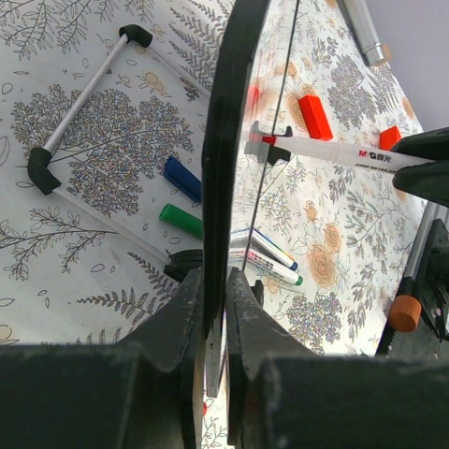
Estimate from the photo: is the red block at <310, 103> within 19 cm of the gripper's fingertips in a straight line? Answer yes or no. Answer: No
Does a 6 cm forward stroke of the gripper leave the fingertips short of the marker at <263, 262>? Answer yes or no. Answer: Yes
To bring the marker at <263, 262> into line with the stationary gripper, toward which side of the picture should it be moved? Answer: Left
